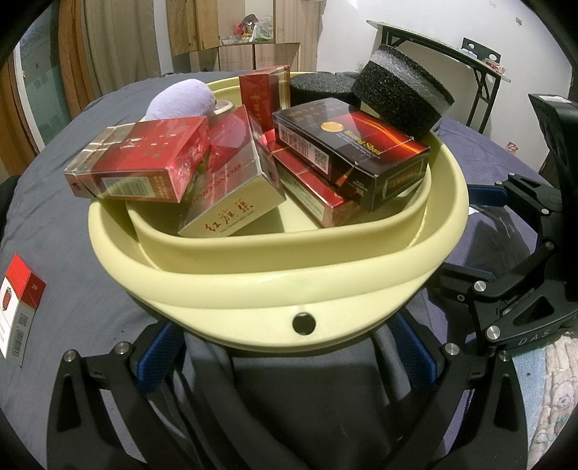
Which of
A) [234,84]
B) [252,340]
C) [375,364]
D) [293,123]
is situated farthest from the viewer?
[234,84]

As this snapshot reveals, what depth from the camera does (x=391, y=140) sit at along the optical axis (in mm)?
109

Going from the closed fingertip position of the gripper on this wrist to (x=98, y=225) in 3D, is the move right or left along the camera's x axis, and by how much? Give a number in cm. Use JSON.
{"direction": "left", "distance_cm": 10.4}

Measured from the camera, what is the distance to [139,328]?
0.10 m

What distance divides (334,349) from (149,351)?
8.5 cm

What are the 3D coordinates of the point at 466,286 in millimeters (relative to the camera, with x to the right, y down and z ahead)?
(106, 29, 96)

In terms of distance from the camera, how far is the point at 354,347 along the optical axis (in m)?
0.10

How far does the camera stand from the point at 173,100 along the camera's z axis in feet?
0.41

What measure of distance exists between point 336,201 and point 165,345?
0.364 feet

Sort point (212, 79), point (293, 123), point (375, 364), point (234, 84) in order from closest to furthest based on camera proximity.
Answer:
1. point (375, 364)
2. point (293, 123)
3. point (234, 84)
4. point (212, 79)

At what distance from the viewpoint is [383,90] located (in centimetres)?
10.8

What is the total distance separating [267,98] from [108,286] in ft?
0.59

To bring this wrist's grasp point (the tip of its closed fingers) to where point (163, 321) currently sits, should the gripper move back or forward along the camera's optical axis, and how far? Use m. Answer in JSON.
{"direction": "back", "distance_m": 0.044}

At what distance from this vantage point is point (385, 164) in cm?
9.8

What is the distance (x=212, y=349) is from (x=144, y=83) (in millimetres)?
570

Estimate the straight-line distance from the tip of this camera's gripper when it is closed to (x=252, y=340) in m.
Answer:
0.07

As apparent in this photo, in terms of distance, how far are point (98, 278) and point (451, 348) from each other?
0.708 ft

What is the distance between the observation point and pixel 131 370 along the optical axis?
0.184 ft

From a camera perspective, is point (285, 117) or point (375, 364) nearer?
point (375, 364)

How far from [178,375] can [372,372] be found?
9.8 centimetres

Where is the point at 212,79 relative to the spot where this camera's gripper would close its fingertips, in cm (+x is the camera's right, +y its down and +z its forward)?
(-13.1, -31.4, 17.7)

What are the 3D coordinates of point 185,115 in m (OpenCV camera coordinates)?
(-0.069, -0.084, 0.127)

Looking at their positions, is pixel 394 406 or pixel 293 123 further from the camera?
pixel 293 123

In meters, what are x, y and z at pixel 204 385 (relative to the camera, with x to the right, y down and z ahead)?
(-0.035, 0.065, 0.076)

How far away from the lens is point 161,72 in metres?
1.30

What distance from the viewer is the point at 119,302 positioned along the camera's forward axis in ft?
0.37

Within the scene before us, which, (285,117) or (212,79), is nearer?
(285,117)
